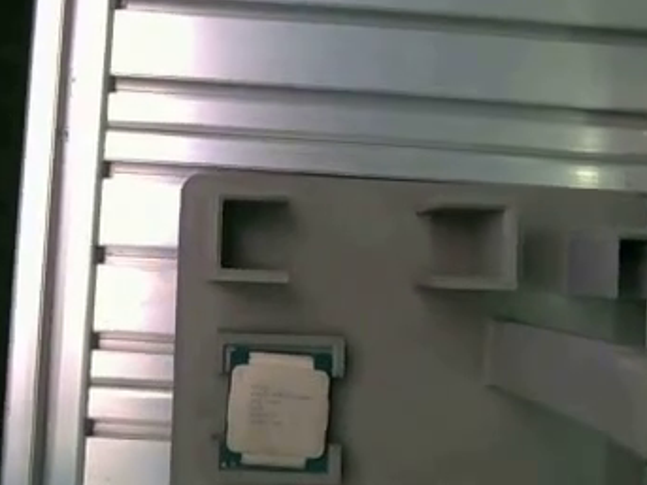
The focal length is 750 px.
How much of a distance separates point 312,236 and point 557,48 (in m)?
0.149

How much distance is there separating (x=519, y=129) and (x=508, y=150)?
1.1 cm

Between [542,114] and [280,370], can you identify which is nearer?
[280,370]

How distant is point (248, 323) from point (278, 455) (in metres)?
0.059

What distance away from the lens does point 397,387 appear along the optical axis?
349 millimetres

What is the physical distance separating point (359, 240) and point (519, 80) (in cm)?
10.9

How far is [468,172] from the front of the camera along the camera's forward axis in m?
0.362

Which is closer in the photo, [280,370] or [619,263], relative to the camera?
[280,370]

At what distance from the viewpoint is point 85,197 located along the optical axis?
337mm

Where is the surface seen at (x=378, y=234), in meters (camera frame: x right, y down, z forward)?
(0.024, -0.004, 0.349)

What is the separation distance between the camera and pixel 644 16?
37.4cm

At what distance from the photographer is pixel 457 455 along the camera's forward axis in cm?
35.3

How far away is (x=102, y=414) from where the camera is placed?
337mm

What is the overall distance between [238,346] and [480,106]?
0.526ft

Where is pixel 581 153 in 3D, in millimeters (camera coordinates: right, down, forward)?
(122, -42, 370)

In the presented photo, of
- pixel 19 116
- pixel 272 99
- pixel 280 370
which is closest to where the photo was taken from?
pixel 280 370

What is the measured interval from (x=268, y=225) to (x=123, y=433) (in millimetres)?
117

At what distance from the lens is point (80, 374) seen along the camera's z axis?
0.335m

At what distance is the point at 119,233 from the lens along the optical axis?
340 millimetres

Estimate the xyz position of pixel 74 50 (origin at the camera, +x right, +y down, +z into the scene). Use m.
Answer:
(-0.117, -0.091, 0.339)

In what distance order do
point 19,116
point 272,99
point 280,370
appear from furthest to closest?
point 19,116, point 272,99, point 280,370

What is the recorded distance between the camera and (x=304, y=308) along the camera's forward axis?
34.4 centimetres

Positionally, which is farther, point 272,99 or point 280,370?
point 272,99
